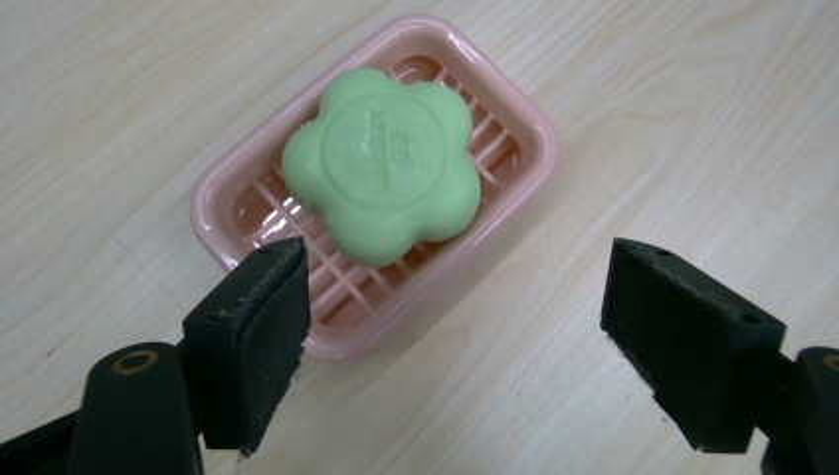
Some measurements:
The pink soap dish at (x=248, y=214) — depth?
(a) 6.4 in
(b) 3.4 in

a

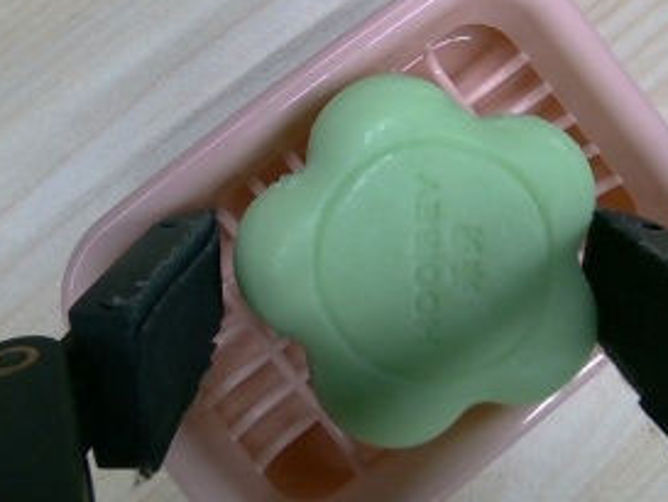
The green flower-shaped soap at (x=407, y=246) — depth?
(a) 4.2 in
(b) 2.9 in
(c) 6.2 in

b

